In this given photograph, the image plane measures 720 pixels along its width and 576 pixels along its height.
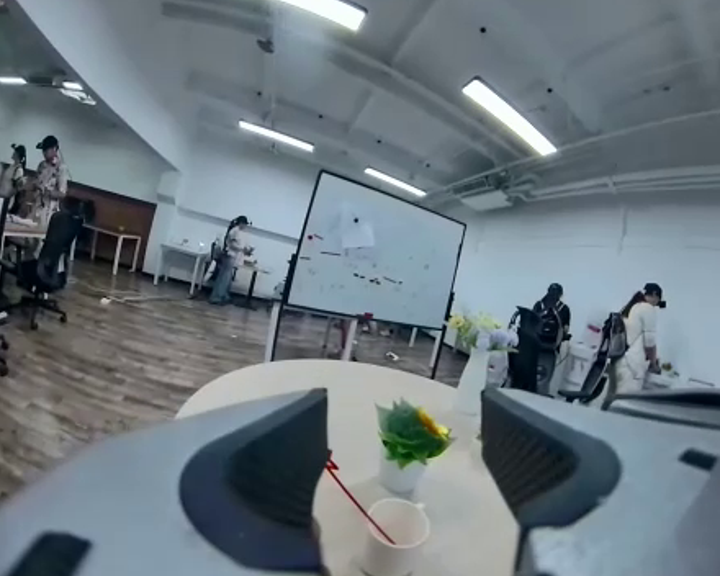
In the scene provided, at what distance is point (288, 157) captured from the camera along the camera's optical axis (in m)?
4.811

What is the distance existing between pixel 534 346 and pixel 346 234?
1.404 metres

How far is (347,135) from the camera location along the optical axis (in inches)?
158.71

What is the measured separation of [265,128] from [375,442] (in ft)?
14.362

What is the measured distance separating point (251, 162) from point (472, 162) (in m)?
4.348

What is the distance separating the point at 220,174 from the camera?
172.25 inches

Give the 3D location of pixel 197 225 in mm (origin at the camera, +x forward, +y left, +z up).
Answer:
(4360, 3144, 1132)

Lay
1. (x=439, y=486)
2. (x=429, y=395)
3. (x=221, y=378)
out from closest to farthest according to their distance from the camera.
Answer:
(x=439, y=486) < (x=221, y=378) < (x=429, y=395)

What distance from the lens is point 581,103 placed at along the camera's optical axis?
169.9cm

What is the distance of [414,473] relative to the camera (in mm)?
397

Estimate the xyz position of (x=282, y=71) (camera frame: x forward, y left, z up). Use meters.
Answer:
(2.773, 1.255, 3.009)

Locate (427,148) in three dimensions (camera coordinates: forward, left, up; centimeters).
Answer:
(393.9, -116.1, 256.7)

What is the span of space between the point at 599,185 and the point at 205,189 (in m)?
6.379

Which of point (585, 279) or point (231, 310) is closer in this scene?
point (585, 279)

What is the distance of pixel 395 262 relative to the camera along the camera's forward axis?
1711 mm

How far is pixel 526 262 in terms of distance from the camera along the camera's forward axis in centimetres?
334.9

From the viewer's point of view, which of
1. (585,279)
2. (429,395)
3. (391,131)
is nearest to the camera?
(429,395)

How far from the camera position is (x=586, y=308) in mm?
2306

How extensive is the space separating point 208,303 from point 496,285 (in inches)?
191.81

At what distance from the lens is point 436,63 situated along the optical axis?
6.943 ft

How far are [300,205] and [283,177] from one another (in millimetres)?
672

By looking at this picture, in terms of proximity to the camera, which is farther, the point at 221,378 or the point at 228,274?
the point at 228,274

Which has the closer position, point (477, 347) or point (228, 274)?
point (477, 347)
